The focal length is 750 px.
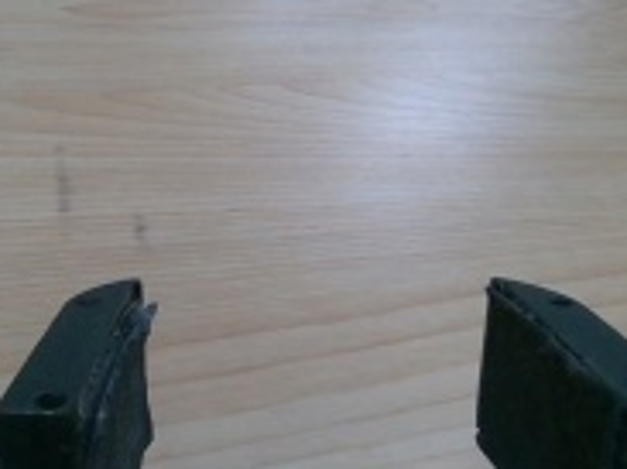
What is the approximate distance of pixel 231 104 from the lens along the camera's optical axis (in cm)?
25.9

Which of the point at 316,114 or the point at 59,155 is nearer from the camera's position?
the point at 59,155

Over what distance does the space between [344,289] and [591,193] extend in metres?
0.104

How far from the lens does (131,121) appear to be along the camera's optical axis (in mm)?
242

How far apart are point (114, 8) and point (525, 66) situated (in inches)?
6.47

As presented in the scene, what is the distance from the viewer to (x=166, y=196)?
0.221 metres

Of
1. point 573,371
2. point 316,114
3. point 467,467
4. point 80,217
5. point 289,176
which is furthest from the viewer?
point 316,114

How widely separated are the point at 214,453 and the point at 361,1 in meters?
0.220

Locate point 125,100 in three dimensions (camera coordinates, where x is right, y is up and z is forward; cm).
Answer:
(-6.4, 4.5, 24.9)

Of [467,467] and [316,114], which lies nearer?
[467,467]

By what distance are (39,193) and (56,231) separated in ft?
0.054

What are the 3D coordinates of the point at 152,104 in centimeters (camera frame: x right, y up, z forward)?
(-5.5, 4.4, 25.1)

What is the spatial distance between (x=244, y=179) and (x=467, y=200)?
7.3cm

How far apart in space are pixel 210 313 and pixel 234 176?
0.055 metres

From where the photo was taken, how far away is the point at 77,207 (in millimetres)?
211

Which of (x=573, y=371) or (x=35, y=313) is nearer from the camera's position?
(x=573, y=371)

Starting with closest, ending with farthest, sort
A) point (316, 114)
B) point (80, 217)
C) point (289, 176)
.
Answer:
point (80, 217)
point (289, 176)
point (316, 114)

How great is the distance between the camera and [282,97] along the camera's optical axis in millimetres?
267

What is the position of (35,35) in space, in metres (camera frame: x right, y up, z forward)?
(-0.100, 0.071, 0.265)

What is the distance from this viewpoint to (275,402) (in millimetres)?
180

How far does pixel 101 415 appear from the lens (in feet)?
0.242

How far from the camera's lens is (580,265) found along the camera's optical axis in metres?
0.237

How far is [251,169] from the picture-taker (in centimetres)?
23.8
